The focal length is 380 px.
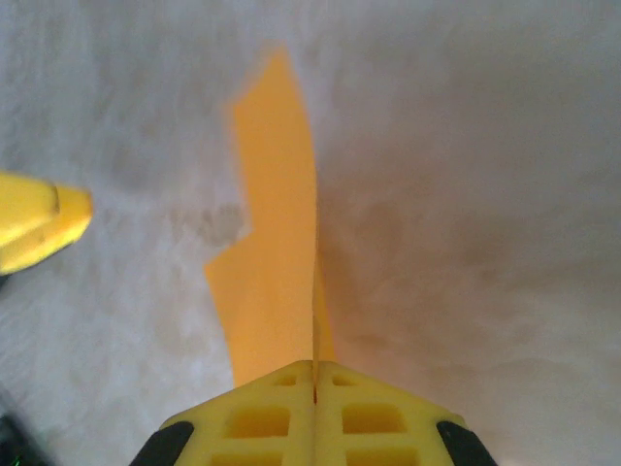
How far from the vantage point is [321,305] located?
19.4 cm

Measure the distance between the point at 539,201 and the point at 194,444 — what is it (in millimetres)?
136

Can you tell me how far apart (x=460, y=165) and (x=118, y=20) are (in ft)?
1.035

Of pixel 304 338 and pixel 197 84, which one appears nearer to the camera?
pixel 304 338

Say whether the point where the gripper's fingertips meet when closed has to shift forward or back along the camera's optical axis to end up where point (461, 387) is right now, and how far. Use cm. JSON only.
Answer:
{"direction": "forward", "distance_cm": 6.0}

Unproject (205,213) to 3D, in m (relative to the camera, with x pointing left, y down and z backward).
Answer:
(0.069, -0.016, -0.248)

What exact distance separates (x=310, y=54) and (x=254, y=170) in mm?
69

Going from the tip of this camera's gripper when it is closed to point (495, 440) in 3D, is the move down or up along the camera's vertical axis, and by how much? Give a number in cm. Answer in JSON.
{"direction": "down", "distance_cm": 4.3}

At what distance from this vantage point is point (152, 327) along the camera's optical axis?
0.932ft

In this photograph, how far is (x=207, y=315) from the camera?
0.247 meters

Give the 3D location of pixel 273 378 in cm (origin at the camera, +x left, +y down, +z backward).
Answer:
(0.8, 3.0, -8.1)

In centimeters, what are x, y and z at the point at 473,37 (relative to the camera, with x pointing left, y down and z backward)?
(-6.5, -8.0, -15.1)

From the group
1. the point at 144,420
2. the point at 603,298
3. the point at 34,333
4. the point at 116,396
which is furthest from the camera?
the point at 34,333

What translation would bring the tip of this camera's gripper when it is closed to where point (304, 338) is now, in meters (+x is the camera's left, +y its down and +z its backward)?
(0.004, 0.018, -0.107)

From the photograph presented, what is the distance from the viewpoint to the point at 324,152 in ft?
0.633

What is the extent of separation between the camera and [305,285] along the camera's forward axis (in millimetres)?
200

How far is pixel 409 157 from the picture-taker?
166mm

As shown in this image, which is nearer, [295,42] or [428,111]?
[428,111]

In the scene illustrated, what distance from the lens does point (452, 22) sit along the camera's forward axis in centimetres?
15.5

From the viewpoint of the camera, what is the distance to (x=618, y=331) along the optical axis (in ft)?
0.407

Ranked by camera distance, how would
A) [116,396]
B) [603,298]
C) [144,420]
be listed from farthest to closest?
[116,396], [144,420], [603,298]

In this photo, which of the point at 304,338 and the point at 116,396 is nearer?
the point at 304,338

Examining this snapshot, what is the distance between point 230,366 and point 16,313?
38.3 cm

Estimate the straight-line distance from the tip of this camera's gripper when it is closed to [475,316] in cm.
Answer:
8.6

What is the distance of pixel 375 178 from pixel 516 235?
0.064 metres

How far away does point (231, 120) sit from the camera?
0.233m

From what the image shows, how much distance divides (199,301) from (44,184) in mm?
113
